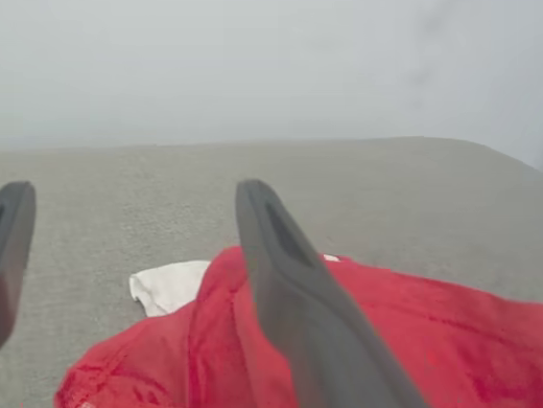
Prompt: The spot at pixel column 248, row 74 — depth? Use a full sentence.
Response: The estimated depth of the spot at pixel column 248, row 74 from the camera is 67.4 centimeters.

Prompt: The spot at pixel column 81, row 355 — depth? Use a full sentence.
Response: The estimated depth of the spot at pixel column 81, row 355 from the camera is 24.0 centimeters.

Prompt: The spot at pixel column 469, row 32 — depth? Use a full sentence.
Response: The estimated depth of the spot at pixel column 469, row 32 from the camera is 84.8 centimeters.

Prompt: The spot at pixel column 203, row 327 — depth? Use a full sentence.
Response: The estimated depth of the spot at pixel column 203, row 327 from the camera is 22.0 centimeters.

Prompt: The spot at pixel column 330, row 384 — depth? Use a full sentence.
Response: The estimated depth of the spot at pixel column 330, row 384 from the camera is 7.1 centimeters.

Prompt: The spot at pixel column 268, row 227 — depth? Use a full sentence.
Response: The estimated depth of the spot at pixel column 268, row 227 from the camera is 9.4 centimeters.

